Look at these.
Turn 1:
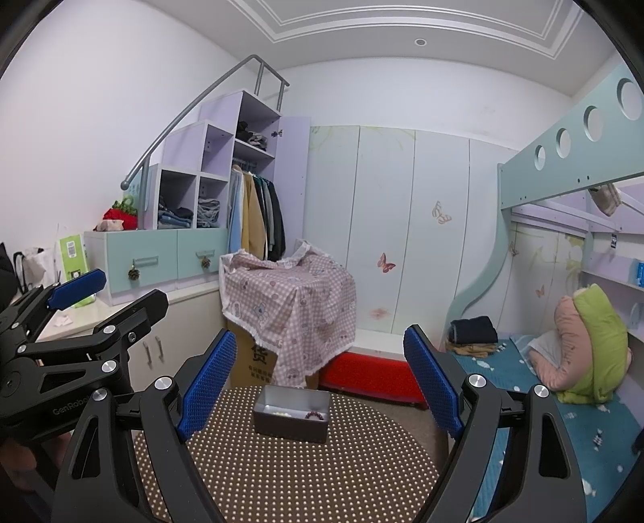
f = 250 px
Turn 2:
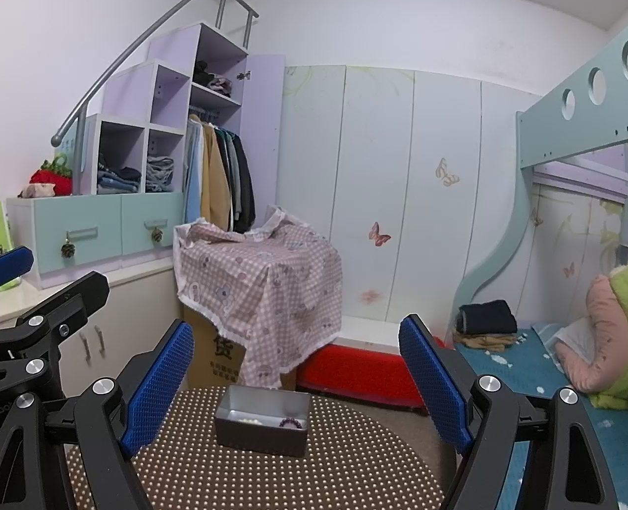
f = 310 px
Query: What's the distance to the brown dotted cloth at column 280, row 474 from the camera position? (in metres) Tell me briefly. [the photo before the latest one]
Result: About 0.31 meters.
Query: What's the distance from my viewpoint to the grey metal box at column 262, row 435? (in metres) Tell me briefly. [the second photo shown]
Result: 0.41 meters, roughly.
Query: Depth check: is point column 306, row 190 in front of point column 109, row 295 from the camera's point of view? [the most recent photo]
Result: No.
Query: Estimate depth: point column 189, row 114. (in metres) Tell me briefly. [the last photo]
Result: About 1.40 meters from the camera.
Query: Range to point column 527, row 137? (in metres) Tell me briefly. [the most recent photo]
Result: 1.22 meters from the camera.
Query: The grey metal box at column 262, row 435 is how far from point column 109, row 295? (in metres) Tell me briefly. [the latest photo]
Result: roughly 0.80 meters
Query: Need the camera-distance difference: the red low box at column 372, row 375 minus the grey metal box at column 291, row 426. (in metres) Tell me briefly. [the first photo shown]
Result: Depth difference is 1.03 meters.
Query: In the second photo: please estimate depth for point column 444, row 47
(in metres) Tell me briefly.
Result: Approximately 1.40 meters.
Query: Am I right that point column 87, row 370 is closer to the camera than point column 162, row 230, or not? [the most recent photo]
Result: Yes.
